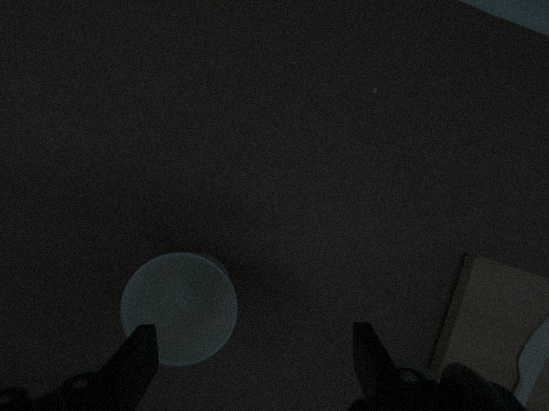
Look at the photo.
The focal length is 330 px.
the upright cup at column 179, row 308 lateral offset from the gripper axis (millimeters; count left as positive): 73
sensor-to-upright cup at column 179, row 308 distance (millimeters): 292
